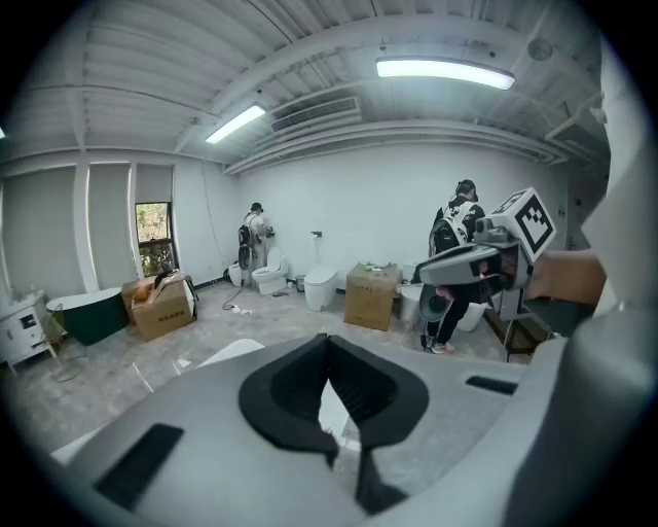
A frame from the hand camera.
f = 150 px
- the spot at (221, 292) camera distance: 9 feet.
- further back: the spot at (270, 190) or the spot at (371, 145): The spot at (270, 190).
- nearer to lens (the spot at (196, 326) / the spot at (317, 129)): The spot at (196, 326).
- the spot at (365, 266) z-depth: 8 feet.
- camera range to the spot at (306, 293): 7 feet.
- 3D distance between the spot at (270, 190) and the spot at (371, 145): 7 feet.
